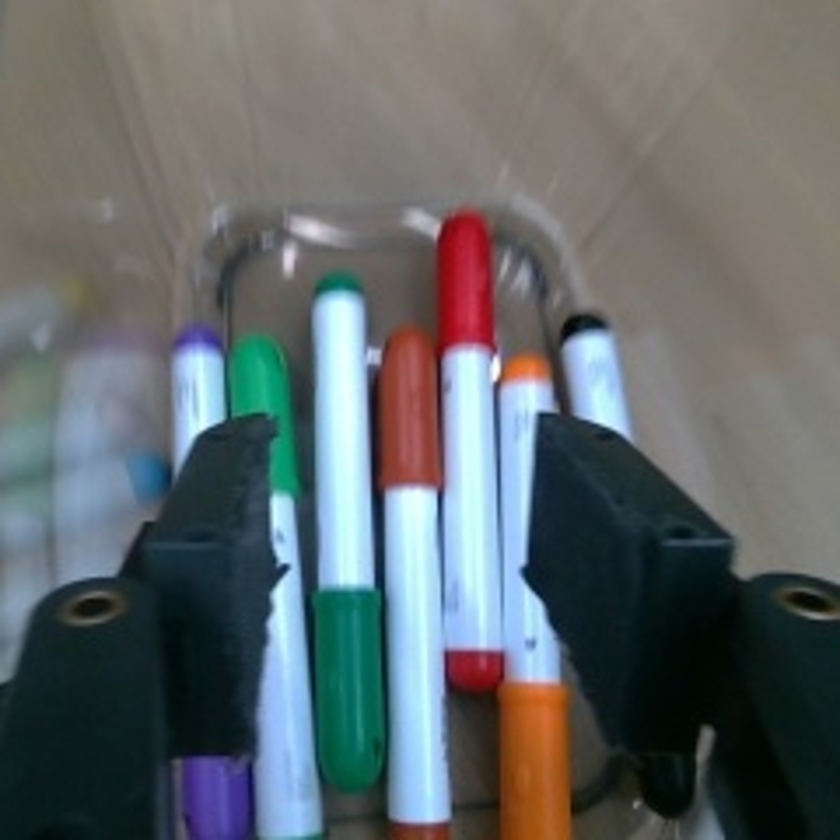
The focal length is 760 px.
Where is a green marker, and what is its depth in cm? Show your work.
Location: (348, 600)
Endpoints: (335, 274), (354, 788)
Size in the image = √((354 − 335)² + (788 − 274)²) = 514 px
Physical size ≈ 13.4 cm
Distance = focal length × physical size / size in the image = 760 × 13.4 / 514 = 19.8 cm
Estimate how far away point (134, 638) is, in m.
0.063
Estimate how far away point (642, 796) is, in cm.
19.5
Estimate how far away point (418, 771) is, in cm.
17.9
